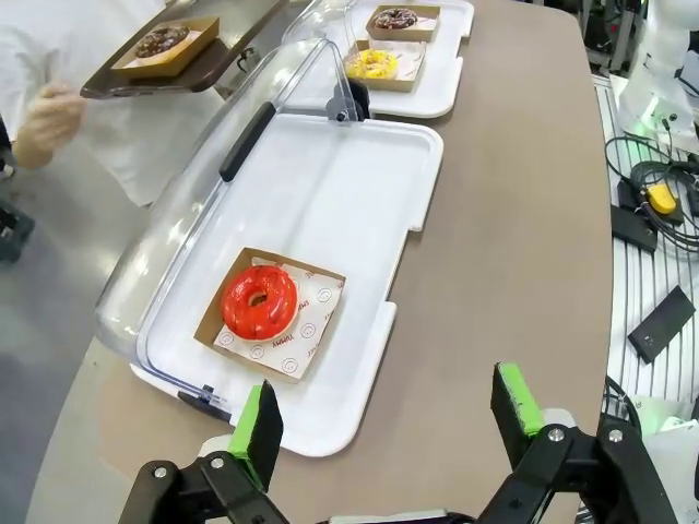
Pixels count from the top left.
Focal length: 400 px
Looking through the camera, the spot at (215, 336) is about 42 cm away.
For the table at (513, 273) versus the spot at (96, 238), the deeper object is the spot at (96, 238).
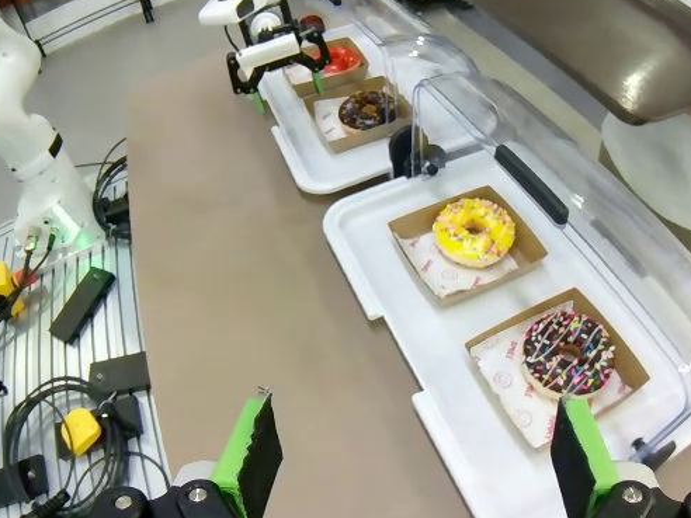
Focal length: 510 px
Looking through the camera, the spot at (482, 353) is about 49 cm away.
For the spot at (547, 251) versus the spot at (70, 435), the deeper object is the spot at (70, 435).
